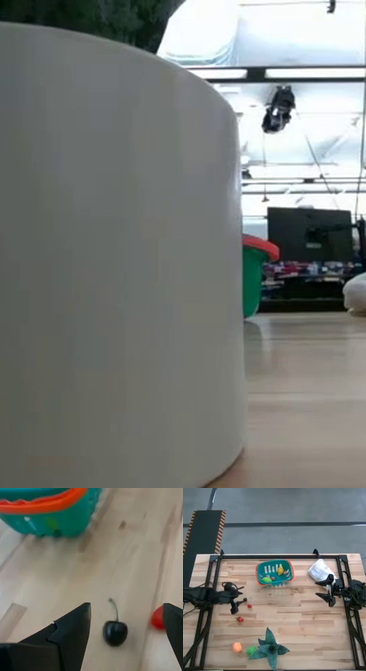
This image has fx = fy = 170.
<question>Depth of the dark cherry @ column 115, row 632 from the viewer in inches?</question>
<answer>6</answer>
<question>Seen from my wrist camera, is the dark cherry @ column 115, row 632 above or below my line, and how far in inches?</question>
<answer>2 down</answer>
